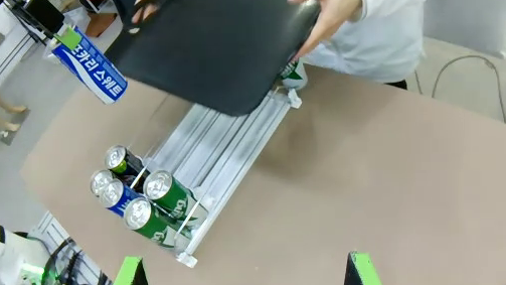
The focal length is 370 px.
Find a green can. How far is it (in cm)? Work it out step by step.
Position in the image: (161, 187)
Opposite edges: (165, 211), (185, 187)
Size in the image = sqrt((185 - 165)**2 + (211 - 187)**2) = 31 px
Actual size ~ 5.0 cm
Distance from the camera = focal length * actual size / size in the image = 370 * 5.0 / 31 = 59.7 cm
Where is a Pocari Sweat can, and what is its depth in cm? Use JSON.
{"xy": [74, 49], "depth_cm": 43.5}
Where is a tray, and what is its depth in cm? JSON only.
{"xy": [219, 39], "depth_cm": 57.6}
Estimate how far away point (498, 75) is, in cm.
154.3
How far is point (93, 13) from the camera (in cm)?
320.5
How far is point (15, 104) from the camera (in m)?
3.134
